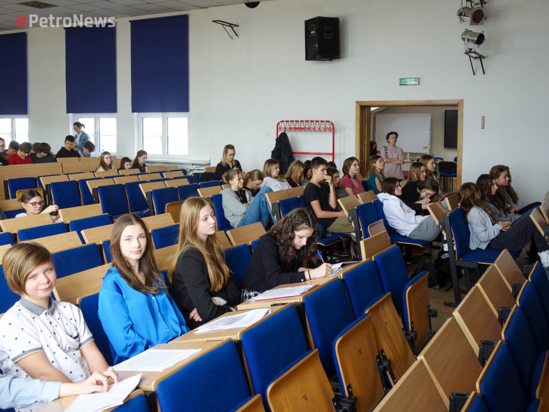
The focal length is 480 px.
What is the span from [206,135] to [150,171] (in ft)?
6.72

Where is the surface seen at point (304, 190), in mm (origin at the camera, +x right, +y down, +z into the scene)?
(359, -187, 5711)

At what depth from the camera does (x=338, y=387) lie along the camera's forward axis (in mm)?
2270

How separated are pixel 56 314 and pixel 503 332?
76.8 inches

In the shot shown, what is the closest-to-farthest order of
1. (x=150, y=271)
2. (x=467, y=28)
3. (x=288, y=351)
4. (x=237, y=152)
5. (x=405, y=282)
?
1. (x=288, y=351)
2. (x=150, y=271)
3. (x=405, y=282)
4. (x=467, y=28)
5. (x=237, y=152)

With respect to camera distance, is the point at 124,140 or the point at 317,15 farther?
the point at 124,140

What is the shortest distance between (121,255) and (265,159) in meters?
8.11

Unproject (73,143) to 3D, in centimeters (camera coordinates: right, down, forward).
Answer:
(-413, -128, 989)

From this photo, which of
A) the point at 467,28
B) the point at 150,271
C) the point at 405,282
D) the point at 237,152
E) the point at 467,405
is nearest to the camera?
the point at 467,405

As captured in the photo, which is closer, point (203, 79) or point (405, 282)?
point (405, 282)

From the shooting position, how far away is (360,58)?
29.6 ft

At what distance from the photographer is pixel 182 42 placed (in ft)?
36.2

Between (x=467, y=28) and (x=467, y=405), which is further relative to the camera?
(x=467, y=28)

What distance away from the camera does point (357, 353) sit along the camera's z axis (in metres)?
2.22

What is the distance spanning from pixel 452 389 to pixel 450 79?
736 centimetres

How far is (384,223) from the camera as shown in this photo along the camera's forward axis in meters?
5.19

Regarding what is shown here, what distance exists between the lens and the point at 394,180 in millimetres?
5633

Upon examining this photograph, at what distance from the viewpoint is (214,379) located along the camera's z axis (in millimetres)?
1719

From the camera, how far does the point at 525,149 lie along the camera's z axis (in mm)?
7844

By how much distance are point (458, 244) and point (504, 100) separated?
450 centimetres

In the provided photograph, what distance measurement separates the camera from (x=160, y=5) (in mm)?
10539

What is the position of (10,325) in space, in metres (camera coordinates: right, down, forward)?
(-1.03, 0.47, 1.88)

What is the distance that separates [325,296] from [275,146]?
7.67m
